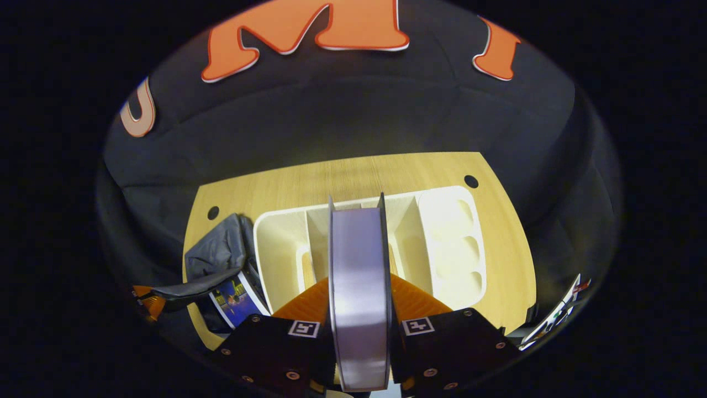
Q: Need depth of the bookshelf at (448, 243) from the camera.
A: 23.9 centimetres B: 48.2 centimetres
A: A
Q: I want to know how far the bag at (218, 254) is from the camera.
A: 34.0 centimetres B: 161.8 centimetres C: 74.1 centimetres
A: A
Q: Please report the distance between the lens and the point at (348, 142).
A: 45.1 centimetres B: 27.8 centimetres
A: A
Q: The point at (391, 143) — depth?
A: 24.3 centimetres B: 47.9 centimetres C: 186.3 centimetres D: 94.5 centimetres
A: B
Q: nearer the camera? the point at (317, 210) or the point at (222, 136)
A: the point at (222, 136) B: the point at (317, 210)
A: B
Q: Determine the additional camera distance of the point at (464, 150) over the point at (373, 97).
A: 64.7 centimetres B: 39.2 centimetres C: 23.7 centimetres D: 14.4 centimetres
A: C
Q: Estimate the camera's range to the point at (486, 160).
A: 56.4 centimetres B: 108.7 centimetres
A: A
